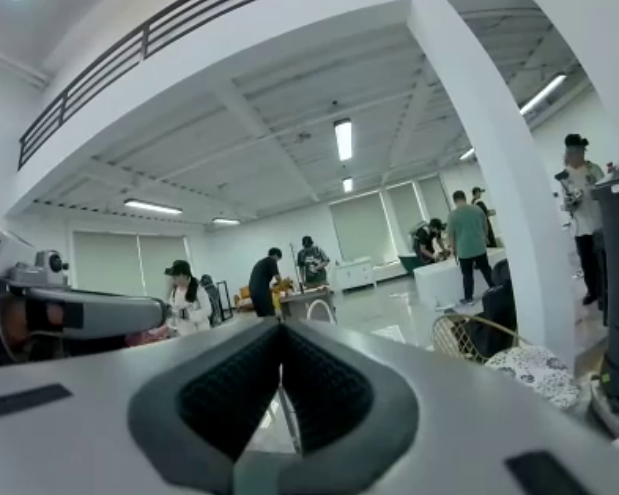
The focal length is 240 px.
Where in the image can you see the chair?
(526, 368)

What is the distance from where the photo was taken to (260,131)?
7.665 ft

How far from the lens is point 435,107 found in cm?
296.0

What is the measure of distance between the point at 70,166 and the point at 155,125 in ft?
3.410

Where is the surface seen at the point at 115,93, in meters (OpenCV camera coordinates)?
(-1.578, -1.205, 1.300)

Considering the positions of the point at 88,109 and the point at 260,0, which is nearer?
the point at 260,0

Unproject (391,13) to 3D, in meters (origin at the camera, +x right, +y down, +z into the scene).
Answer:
(0.566, -1.417, 1.026)

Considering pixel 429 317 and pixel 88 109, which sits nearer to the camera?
pixel 88 109

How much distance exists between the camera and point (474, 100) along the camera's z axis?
934 mm

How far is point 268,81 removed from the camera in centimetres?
176.4

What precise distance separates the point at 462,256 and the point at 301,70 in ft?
10.667

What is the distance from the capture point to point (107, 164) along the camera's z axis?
221.6cm

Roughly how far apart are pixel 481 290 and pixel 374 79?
3.380 meters

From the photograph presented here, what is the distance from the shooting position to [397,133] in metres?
3.575

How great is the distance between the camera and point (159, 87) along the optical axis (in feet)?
4.011

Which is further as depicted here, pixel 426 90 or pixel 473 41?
pixel 426 90

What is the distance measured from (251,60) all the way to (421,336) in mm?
3392

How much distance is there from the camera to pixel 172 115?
1.782 metres
